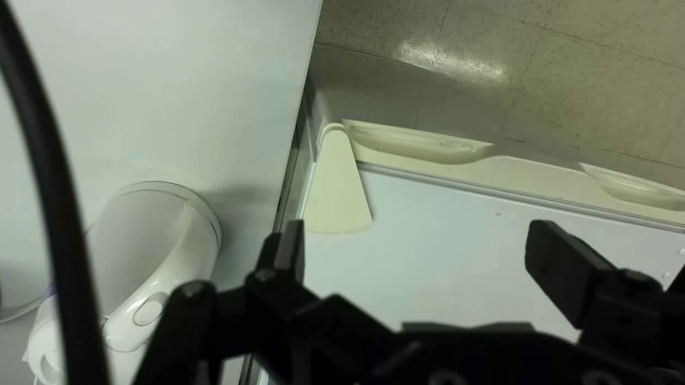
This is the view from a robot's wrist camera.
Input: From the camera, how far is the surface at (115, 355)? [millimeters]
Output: Maybe 392 mm.
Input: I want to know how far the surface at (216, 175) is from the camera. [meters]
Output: It's about 0.524 m away.
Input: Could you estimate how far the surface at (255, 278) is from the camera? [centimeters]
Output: About 11.4 cm from the camera.
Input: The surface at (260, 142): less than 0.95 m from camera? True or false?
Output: true
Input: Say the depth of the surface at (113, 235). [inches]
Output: Maybe 17.9 in.
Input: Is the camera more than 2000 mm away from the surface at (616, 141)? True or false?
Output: false
